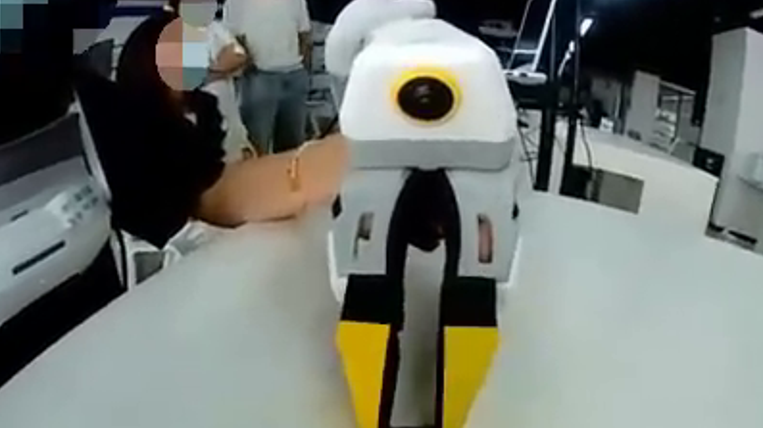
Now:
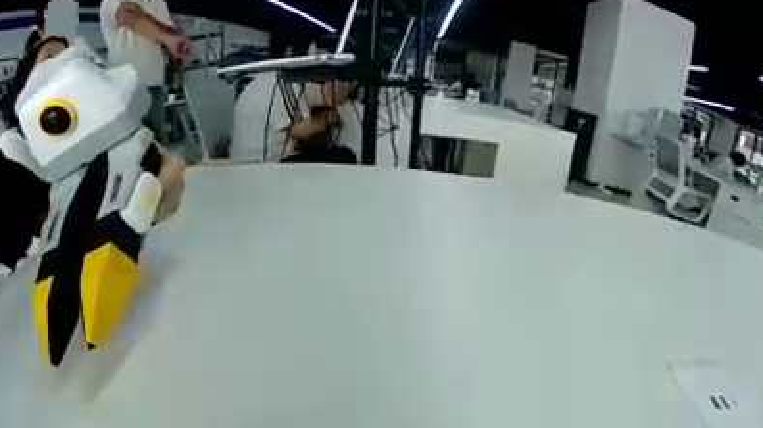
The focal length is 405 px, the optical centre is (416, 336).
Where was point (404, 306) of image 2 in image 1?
[711, 398]
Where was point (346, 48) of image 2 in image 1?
[538, 67]
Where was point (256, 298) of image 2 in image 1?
[563, 372]
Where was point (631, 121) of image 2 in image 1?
[757, 165]
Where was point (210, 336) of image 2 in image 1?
[532, 425]
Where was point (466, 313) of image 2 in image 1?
[757, 411]
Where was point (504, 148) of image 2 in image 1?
[649, 185]
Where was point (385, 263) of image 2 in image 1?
[669, 339]
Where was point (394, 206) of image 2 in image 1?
[634, 260]
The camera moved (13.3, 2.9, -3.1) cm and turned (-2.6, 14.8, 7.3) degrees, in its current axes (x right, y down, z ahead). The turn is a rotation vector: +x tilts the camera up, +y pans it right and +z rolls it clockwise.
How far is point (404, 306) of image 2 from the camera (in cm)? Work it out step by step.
Match in image 1: (711, 398)
Lens distortion: too large to triangulate
Depth by eye: about 26.6 cm
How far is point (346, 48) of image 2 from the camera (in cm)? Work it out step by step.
Match in image 1: (538, 67)
Lens distortion: too large to triangulate
Depth by eye: about 61.2 cm
